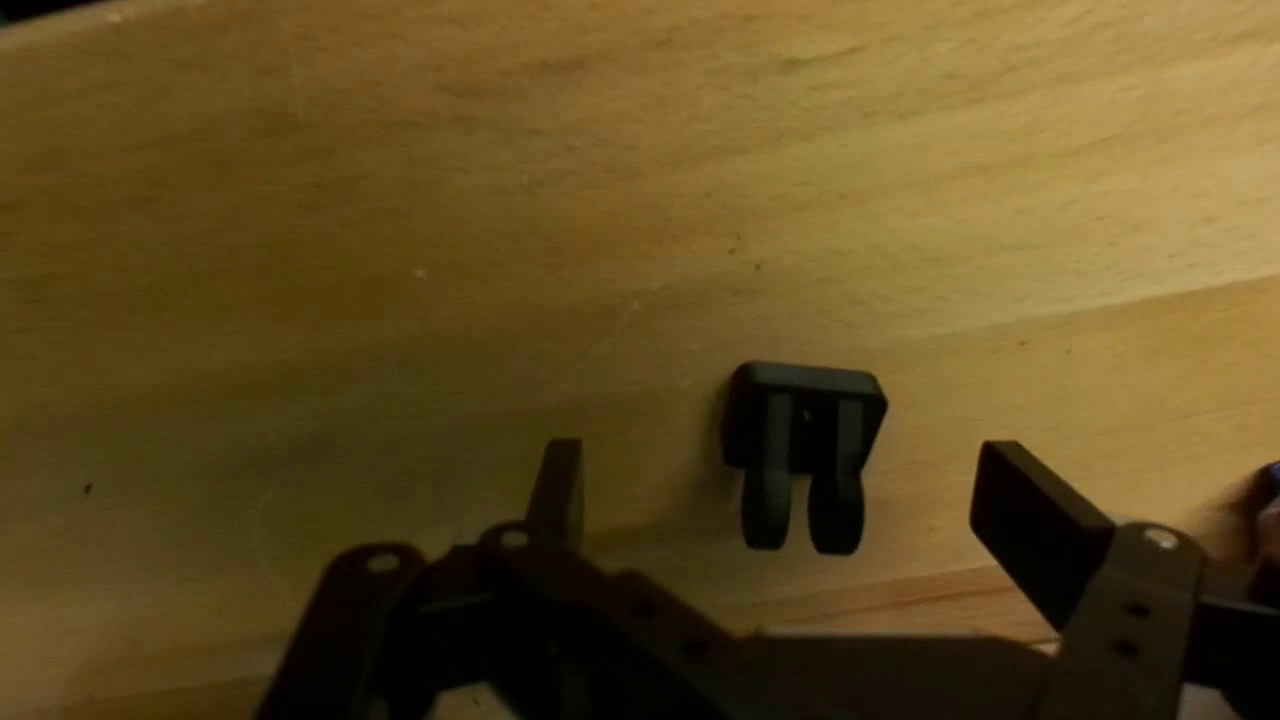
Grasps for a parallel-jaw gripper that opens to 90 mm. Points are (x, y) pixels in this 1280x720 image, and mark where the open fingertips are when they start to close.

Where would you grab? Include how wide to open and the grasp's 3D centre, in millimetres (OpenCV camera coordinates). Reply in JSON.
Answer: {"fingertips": [[661, 449], [921, 458]], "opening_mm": 73, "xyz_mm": [41, 25, 205]}

